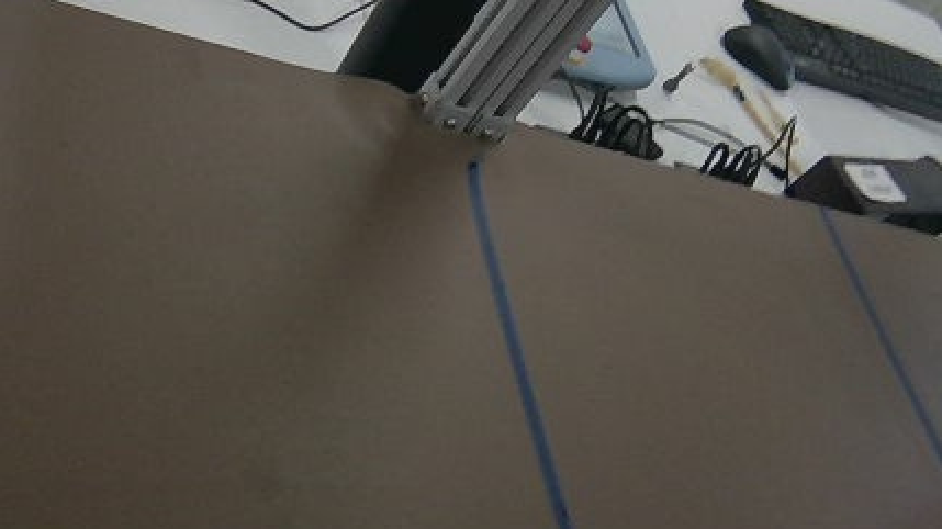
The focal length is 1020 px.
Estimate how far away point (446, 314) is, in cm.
63.0
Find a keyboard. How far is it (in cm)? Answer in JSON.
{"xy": [837, 58], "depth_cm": 141.6}
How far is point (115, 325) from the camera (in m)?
0.513
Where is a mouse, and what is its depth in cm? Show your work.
Position in the image: (754, 44)
Endpoints: (735, 27), (791, 83)
Apparent size = √((791 - 735)² + (83 - 27)²) = 79 px
Actual size ≈ 10.0 cm
Distance from the camera = focal length × actual size / apparent size = 1020 × 10.0 / 79 = 129.1 cm
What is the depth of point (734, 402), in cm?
71.9
